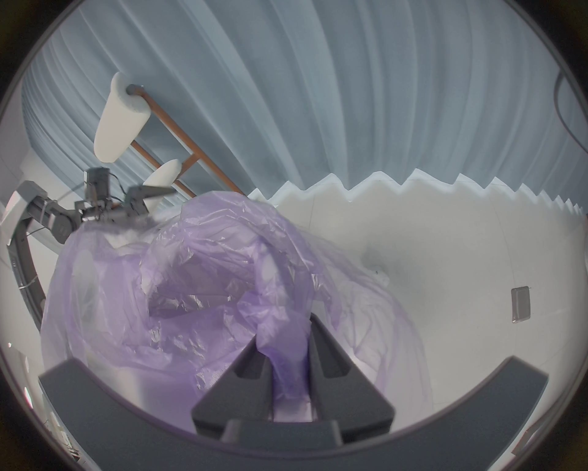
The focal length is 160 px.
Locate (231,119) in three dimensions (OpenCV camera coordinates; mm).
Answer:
(-223, -416, 463)

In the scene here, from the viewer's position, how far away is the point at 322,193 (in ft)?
2.273

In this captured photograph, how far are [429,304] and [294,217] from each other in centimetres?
57.9

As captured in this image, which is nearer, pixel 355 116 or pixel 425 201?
pixel 355 116

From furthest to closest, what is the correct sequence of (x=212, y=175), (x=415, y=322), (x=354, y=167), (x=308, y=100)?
(x=212, y=175), (x=354, y=167), (x=308, y=100), (x=415, y=322)

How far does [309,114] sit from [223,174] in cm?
43.1

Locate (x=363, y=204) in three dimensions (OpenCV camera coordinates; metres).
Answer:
(0.280, -0.125, 0.592)

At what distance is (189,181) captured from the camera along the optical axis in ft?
2.414

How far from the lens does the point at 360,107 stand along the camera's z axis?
1.191 ft

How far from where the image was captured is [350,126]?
399mm

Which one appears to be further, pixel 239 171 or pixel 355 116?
pixel 239 171

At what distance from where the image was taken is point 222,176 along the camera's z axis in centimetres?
63.5

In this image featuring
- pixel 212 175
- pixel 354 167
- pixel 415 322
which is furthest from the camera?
pixel 212 175

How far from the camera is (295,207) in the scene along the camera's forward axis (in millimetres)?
709

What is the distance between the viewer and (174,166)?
0.429m

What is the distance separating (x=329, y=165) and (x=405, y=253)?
1.533 ft

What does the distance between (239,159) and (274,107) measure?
0.869 feet

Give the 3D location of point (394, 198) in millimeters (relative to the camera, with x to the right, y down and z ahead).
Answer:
(403, -150, 553)

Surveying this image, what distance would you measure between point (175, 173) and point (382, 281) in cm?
72.4

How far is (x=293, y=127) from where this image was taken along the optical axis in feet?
1.560

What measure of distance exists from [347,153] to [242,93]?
404 millimetres

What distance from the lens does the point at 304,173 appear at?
0.642m
